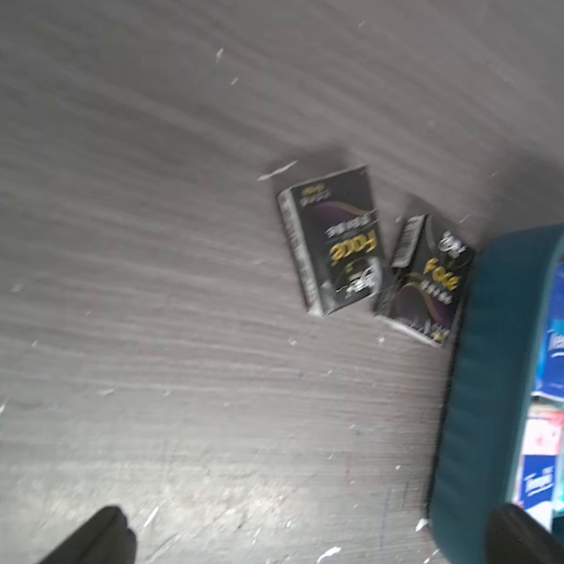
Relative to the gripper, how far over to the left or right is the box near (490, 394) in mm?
right by 113 mm
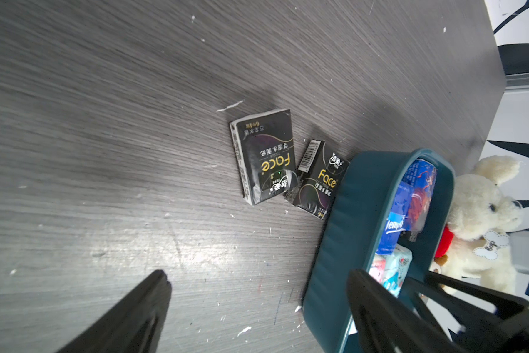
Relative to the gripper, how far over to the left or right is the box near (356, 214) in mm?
right by 103 mm
